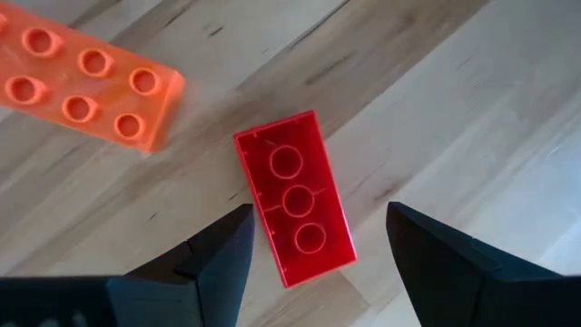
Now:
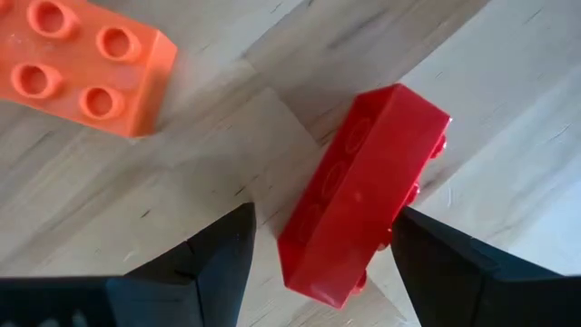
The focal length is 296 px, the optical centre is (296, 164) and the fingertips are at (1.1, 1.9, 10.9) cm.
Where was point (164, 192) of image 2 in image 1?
[169, 197]
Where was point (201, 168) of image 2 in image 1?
[200, 177]
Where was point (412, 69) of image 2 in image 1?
[373, 100]
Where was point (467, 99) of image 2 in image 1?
[416, 126]
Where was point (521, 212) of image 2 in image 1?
[462, 215]
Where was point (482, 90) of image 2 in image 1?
[427, 119]
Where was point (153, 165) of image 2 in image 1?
[162, 175]
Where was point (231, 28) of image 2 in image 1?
[228, 66]
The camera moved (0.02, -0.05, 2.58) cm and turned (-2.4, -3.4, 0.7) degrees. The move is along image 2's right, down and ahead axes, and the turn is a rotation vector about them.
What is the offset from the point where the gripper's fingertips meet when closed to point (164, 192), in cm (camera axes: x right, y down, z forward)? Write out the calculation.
Match in image 1: (169, 197)
Lens distortion: small
With the camera's turn undone = (169, 197) rotated by (2.4, 3.4, -0.7) degrees = (190, 185)
Parallax in x = 190 - 164 = 26 px
Pixels from centre = 190 - 296 = -106 px
Depth = (focal length * move right - pixels from centre * move ahead) / parallax = (296 * 0.02 - (-106) * 2.58) / 26 = (5.92 - (-273.48)) / 26 = 279.4 / 26 = 10.7 cm
Right of the camera = (x - centre x) * depth / focal length = (164 - 296) * 10.7 / 296 = -4.8 cm
Down from the camera = (y - centre y) * depth / focal length = (192 - 164) * 10.7 / 296 = 1.0 cm
From the fingertips = (right, down, depth) - fingertips = (-4.8, 1.0, 10.7) - (1.1, 1.9, 10.9) = (-5.9, -0.9, -0.2) cm
Between the fingers? no
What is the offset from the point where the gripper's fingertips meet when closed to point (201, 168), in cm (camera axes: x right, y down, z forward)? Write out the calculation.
Match in image 1: (200, 177)
Lens distortion: small
With the camera's turn undone = (200, 177) rotated by (2.4, 3.4, -0.7) degrees = (219, 166)
Parallax in x = 219 - 201 = 18 px
Pixels from centre = 219 - 296 = -77 px
Depth = (focal length * move right - pixels from centre * move ahead) / parallax = (296 * 0.02 - (-77) * 2.58) / 18 = (5.92 - (-198.66)) / 18 = 204.58 / 18 = 11.4 cm
Right of the camera = (x - centre x) * depth / focal length = (201 - 296) * 11.4 / 296 = -3.7 cm
Down from the camera = (y - centre y) * depth / focal length = (168 - 164) * 11.4 / 296 = 0.2 cm
From the fingertips = (right, down, depth) - fingertips = (-3.7, 0.2, 11.4) - (1.1, 1.9, 10.9) = (-4.8, -1.7, 0.5) cm
Between the fingers? maybe
